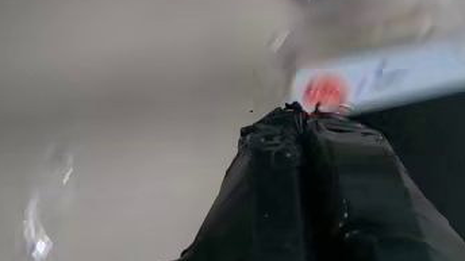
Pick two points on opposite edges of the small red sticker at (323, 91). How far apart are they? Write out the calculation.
Actual size ≈ 1.3 cm
Endpoints: (303, 91), (348, 91)
Apparent size = 348 - 303 = 45 px
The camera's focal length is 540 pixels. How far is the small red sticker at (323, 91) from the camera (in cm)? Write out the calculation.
Distance = focal length · actual size / apparent size = 540 · 1.3 / 45 = 15.6 cm
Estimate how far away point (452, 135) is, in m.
0.15
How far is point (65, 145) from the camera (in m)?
0.17
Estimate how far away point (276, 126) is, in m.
0.09
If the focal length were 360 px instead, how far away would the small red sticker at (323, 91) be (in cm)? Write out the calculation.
Distance = focal length · actual size / apparent size = 360 · 1.3 / 45 = 10.4 cm
